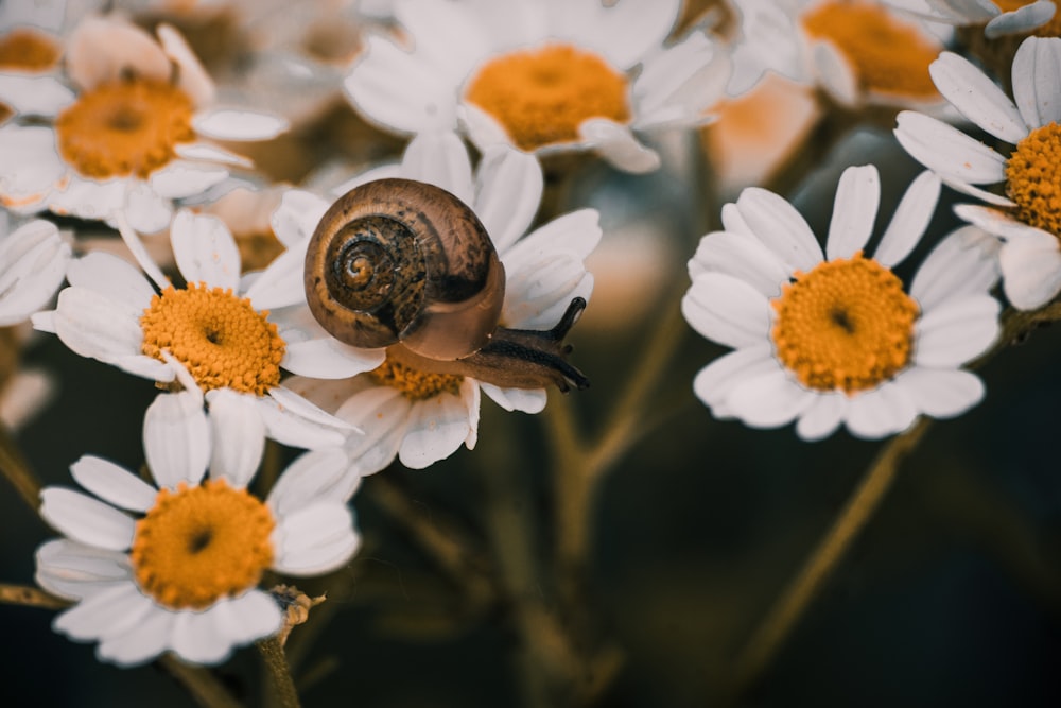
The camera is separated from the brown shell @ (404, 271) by 9.4 cm.
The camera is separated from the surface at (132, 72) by 11.2 cm.
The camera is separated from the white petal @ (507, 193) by 9.9 cm.
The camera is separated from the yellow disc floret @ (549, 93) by 10.9 cm.
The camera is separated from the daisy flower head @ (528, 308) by 9.8 cm.
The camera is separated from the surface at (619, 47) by 11.4 cm.
